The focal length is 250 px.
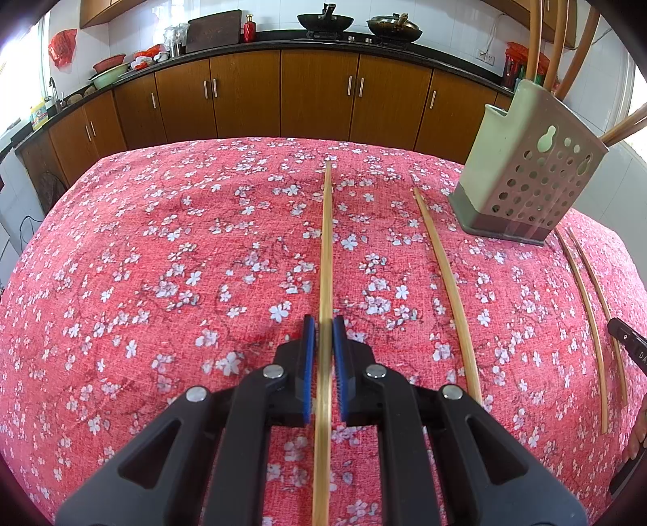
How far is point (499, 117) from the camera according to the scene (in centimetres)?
13.0

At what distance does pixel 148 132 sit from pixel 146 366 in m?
1.745

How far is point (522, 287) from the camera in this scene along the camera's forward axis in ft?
0.515

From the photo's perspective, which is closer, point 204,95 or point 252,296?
point 252,296

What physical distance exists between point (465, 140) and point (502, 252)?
140.5 cm

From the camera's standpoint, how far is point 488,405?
102mm

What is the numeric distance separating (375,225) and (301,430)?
14.8cm

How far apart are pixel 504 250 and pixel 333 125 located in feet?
4.164

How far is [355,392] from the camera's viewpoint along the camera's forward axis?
6.9 centimetres

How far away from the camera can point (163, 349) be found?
0.112 m

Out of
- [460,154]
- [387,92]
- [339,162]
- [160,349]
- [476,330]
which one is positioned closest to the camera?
[160,349]

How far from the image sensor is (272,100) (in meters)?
1.093

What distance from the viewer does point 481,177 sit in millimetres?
169

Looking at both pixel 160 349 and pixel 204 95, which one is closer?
pixel 160 349

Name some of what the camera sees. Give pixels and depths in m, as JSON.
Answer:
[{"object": "table", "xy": [121, 283], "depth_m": 0.134}, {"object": "loose chopstick", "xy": [449, 282], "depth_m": 0.153}, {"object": "grey perforated utensil holder", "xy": [521, 178], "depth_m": 0.144}, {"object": "bamboo chopstick", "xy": [326, 242], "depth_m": 0.166}]

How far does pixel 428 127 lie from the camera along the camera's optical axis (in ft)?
3.776

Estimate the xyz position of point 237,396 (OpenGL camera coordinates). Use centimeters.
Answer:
(-2.4, -3.8, -6.1)

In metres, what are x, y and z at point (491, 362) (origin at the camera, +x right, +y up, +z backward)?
(0.105, -0.061, -0.119)
